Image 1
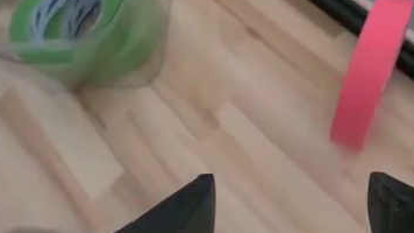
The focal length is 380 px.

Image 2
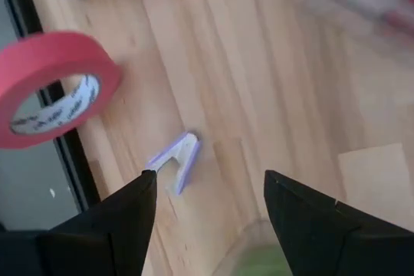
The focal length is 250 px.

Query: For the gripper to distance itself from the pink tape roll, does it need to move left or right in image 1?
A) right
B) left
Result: B
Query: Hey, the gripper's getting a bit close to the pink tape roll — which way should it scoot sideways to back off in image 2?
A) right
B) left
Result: A
